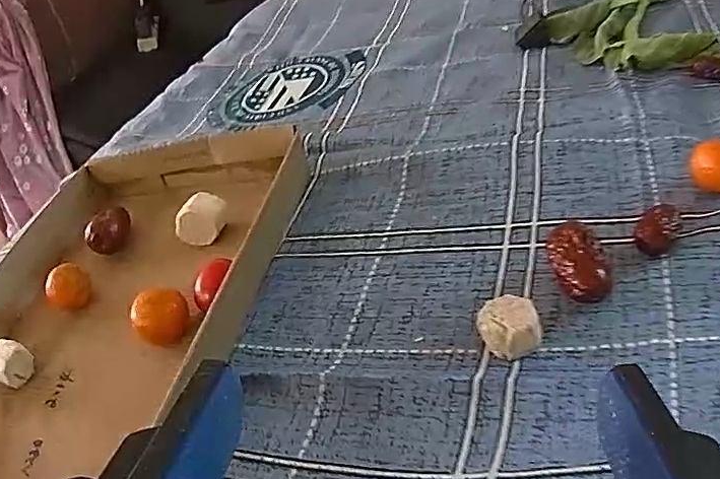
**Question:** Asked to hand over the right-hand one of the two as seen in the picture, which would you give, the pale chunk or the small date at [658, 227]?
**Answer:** the small date

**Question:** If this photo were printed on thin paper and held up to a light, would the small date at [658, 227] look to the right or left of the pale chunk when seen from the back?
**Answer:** left

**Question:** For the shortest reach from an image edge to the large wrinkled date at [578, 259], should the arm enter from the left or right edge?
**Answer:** right

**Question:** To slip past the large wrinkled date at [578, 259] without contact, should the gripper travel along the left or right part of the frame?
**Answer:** left

